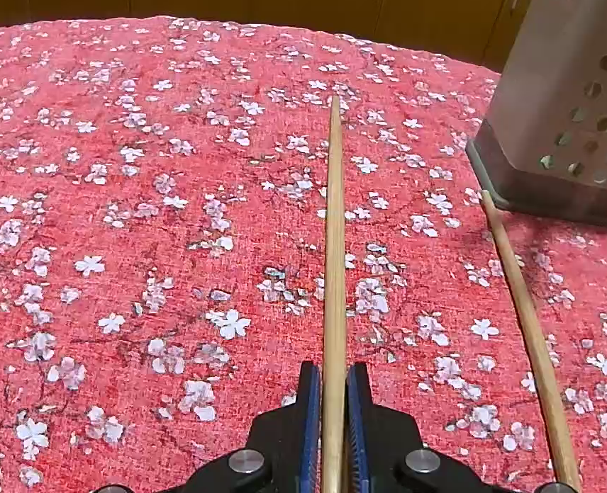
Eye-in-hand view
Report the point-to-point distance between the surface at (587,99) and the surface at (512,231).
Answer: That's roughly 2.8 inches.
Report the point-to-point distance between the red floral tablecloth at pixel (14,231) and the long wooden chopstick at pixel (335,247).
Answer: That's roughly 5.1 inches.
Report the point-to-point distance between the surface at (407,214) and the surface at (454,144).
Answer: That's roughly 2.9 inches.
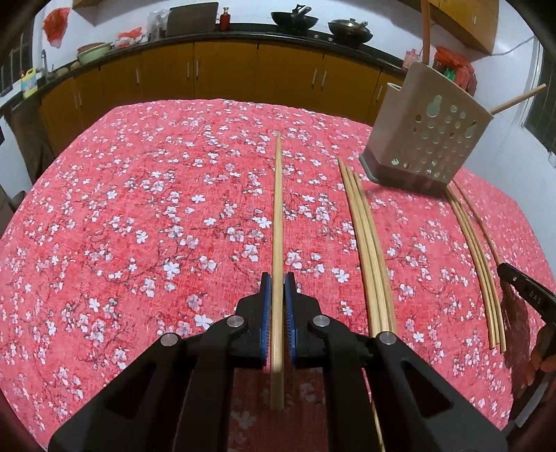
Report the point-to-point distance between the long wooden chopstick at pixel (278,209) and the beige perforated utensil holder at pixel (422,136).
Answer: That's roughly 6.6 inches.
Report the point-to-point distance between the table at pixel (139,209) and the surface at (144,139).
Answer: That's roughly 5.0 inches.
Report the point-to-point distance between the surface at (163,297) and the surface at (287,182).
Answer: That's roughly 5.5 inches.
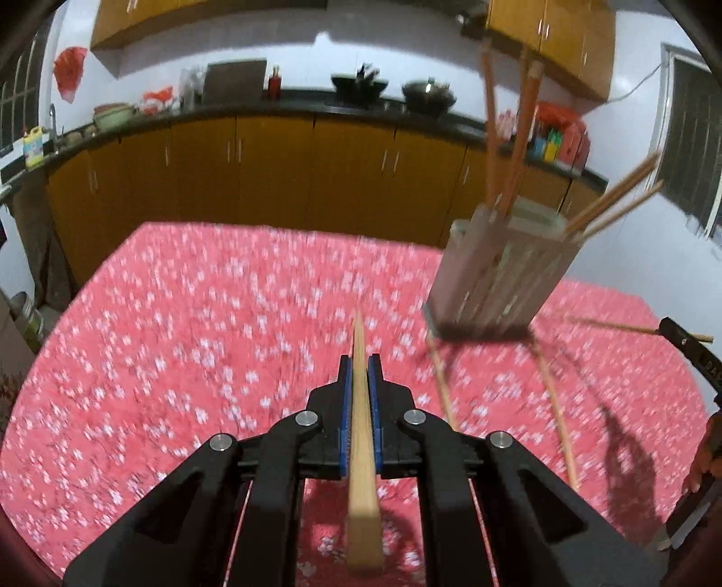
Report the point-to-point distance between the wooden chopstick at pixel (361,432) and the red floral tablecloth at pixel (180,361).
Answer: That's roughly 8.1 inches.
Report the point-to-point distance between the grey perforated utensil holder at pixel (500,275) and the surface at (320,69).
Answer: That's roughly 69.8 inches.
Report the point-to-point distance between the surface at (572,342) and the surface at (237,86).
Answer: That's roughly 77.8 inches.
